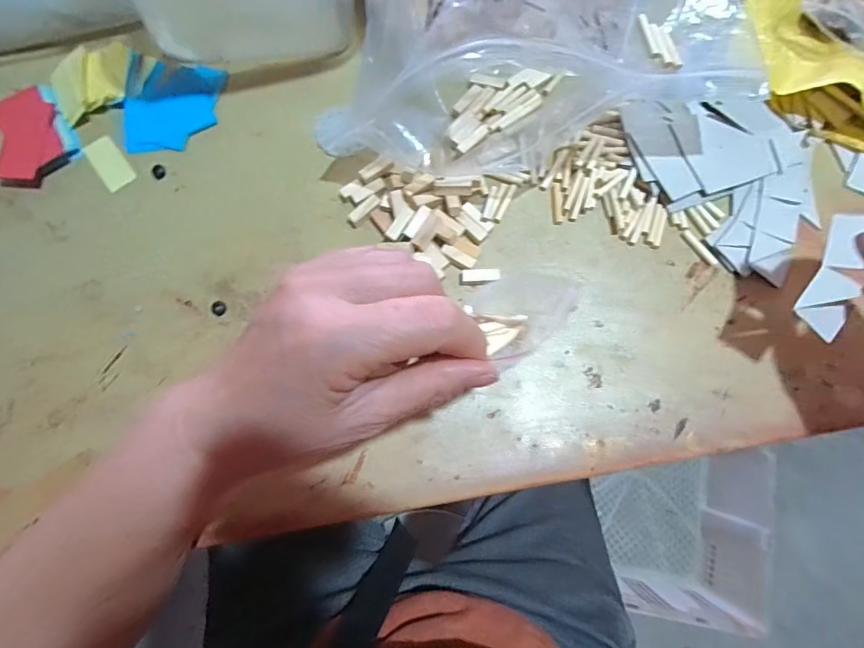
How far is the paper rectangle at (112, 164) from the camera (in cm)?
33.3
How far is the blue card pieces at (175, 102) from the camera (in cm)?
34.7
